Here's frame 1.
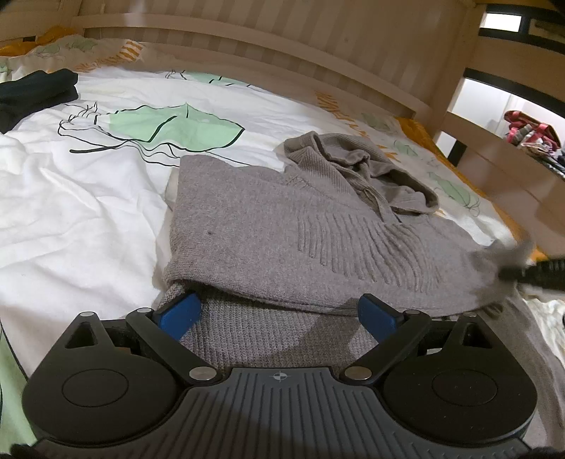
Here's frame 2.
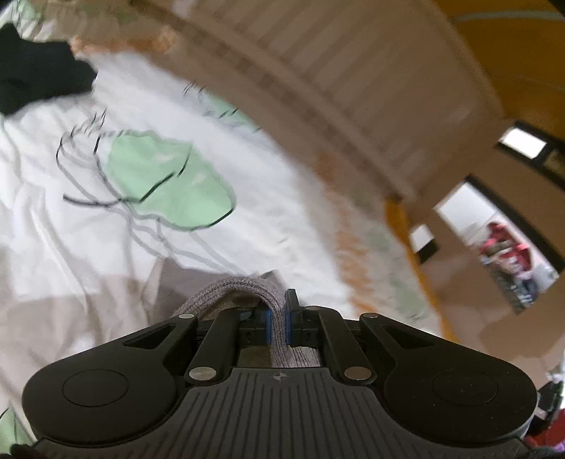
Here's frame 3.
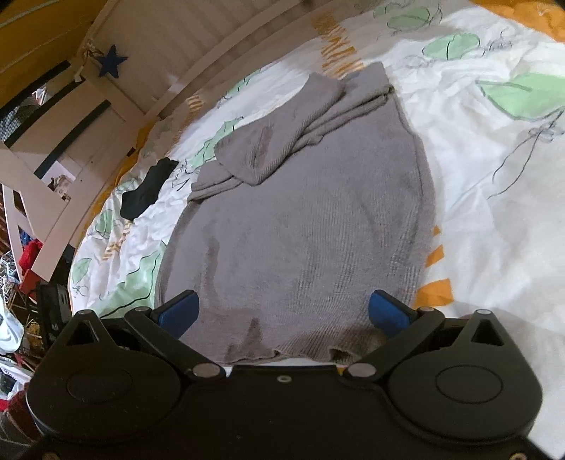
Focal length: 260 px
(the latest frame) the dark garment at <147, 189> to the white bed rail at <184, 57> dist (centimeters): 96.2
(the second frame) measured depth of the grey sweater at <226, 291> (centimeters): 13.4
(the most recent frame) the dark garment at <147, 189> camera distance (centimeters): 79.7
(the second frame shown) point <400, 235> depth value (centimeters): 106.0
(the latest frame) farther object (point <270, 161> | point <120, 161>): point <120, 161>
